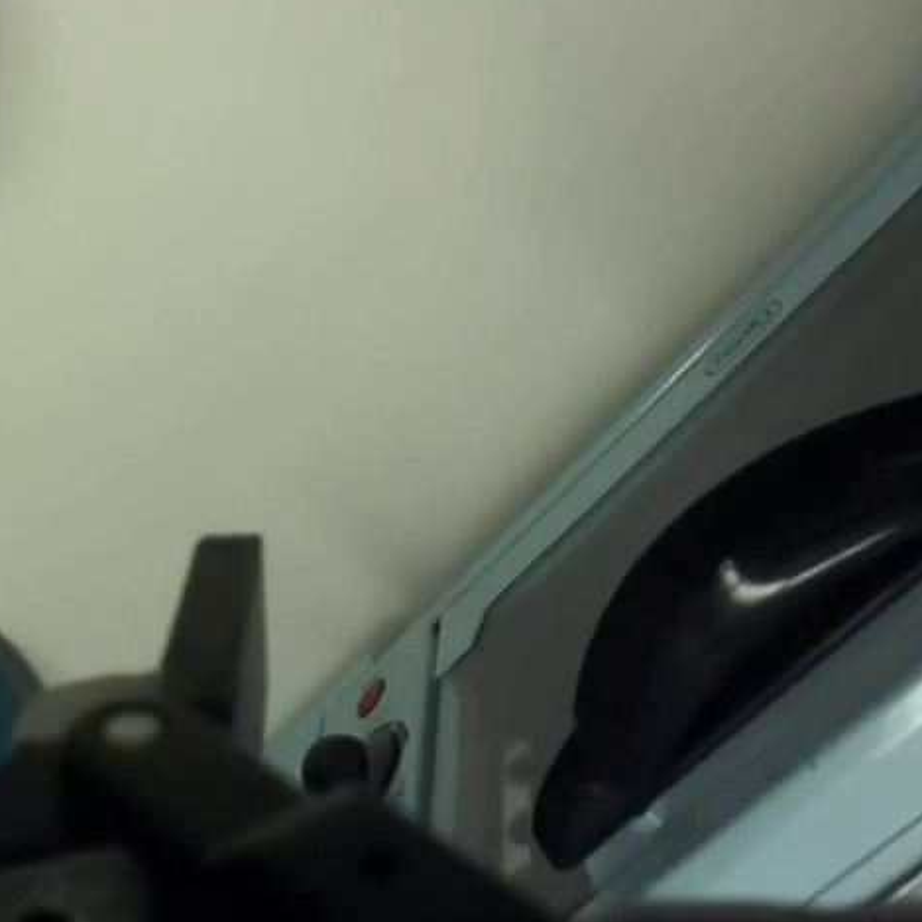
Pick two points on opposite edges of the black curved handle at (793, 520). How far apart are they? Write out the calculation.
True size ≈ 3.1 cm
Edges: (747, 464), (867, 611)
Size in the image = sqrt((867 - 747)^2 + (611 - 464)^2) = 190 px
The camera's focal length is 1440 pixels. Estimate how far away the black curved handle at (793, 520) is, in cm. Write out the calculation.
Depth = focal length * true size / size in the image = 1440 * 3.1 / 190 = 23.5 cm
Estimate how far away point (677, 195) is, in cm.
40.4
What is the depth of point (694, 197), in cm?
40.4
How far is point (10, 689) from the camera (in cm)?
49.0
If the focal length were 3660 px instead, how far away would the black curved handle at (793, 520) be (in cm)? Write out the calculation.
Depth = focal length * true size / size in the image = 3660 * 3.1 / 190 = 59.7 cm
